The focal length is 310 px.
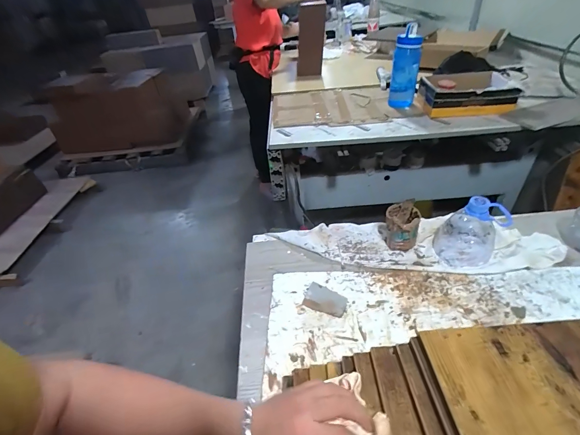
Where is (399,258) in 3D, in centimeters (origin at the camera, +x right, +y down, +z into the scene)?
(21.7, 8.1, 60.5)

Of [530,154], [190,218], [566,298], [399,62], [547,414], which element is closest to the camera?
[547,414]

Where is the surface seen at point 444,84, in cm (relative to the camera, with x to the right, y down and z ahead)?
(59.6, -51.5, 118.3)

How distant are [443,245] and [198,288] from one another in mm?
1444

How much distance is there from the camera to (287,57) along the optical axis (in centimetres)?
229.8

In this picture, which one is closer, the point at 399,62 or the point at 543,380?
the point at 543,380

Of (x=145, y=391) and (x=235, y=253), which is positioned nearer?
(x=145, y=391)

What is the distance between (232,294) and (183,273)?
0.377m

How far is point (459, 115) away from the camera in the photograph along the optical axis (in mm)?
1174

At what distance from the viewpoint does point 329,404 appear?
0.312 meters

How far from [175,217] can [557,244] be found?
229.2 centimetres

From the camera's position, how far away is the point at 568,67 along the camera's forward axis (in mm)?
1219

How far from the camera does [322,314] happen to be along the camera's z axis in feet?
1.706

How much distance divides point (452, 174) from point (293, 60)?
4.588 ft

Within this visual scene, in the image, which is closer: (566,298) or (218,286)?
(566,298)

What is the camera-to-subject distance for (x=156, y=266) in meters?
2.057

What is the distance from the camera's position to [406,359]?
1.162ft

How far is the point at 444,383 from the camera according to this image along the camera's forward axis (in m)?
0.307

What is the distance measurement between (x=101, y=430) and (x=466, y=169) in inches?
69.84

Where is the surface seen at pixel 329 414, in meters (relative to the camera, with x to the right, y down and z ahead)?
(0.039, 0.197, 0.305)

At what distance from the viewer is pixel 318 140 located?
1.150m

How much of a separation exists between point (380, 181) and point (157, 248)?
1.648 metres

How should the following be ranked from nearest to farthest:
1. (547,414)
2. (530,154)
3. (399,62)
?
1. (547,414)
2. (399,62)
3. (530,154)
